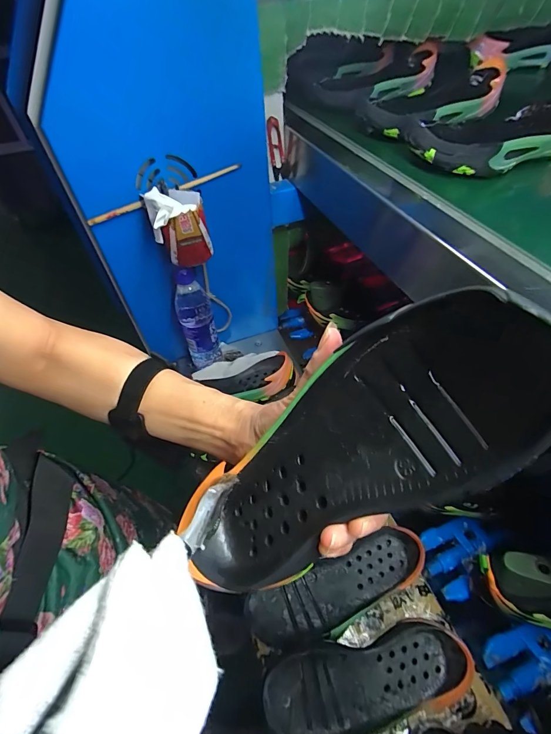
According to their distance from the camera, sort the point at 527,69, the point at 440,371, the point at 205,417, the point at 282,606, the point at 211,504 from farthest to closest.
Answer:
the point at 527,69, the point at 282,606, the point at 205,417, the point at 211,504, the point at 440,371

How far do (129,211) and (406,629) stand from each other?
0.66m

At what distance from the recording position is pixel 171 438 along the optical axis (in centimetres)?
30.6

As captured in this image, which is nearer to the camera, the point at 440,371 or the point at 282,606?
the point at 440,371

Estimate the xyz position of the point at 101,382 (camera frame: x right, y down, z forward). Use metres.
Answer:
(-0.153, 0.014, 0.307)

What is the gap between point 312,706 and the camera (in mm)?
389

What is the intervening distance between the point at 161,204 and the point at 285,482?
0.41 m

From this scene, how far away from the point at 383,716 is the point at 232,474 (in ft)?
1.19

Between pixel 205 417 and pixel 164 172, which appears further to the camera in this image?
pixel 164 172

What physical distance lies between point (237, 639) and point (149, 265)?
1.03 m

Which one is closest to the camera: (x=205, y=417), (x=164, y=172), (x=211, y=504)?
(x=211, y=504)

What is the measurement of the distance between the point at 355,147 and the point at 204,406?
42.0 centimetres

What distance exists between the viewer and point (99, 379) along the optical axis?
30.7 centimetres

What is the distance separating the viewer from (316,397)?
8.94 inches

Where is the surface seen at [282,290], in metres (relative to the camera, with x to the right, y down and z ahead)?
(0.015, -0.171, 0.780)

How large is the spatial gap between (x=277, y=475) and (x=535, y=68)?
924mm

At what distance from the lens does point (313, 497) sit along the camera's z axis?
0.22 metres

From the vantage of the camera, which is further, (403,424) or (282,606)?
(282,606)

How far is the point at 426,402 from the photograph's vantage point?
0.19 m

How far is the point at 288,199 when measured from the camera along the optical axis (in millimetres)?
588

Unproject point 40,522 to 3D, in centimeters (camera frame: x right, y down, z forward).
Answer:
(-18.9, 12.5, 28.1)

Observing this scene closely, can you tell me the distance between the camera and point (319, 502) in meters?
0.21

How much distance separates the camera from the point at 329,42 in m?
0.64
